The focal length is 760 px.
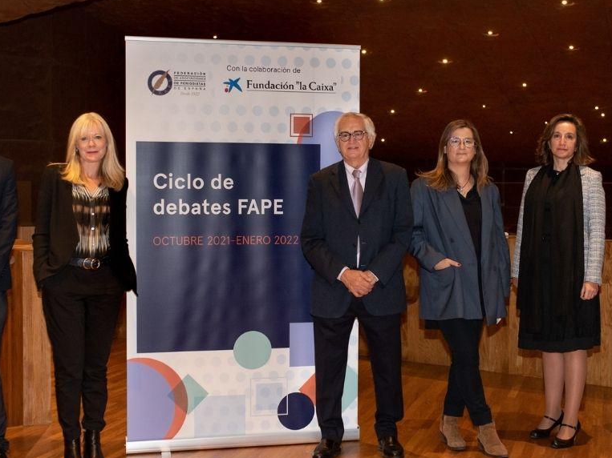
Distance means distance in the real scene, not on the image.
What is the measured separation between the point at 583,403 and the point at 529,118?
1214cm

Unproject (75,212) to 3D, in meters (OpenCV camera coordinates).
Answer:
(-1.10, -0.08, 3.74)

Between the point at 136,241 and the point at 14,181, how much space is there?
673 mm

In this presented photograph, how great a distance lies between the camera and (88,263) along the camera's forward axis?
3.76m

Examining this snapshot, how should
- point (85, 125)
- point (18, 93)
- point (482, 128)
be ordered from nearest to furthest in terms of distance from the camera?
point (85, 125)
point (18, 93)
point (482, 128)

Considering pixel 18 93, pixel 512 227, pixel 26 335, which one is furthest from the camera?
pixel 512 227

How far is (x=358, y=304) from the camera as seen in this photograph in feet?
12.7

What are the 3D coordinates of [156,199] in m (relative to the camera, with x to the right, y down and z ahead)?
(-0.78, -0.15, 4.05)

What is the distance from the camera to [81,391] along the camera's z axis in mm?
3889

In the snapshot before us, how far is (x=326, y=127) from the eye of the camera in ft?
13.7

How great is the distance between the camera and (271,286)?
13.7 ft

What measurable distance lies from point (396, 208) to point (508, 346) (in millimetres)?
2681

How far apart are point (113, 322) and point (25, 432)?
4.05 ft

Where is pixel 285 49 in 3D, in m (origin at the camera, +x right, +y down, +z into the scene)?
(-0.11, -0.97, 4.12)

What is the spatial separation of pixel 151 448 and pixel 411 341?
302 centimetres

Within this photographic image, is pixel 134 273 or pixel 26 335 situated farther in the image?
pixel 26 335

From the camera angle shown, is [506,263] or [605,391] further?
[605,391]

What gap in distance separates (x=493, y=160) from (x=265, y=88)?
19.5 m

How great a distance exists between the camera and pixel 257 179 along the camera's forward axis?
4.14 meters

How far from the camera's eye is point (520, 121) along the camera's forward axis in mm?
16675

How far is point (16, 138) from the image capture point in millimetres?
8738

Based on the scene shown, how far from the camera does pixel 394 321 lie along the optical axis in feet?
12.9

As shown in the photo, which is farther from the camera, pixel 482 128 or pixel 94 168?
pixel 482 128
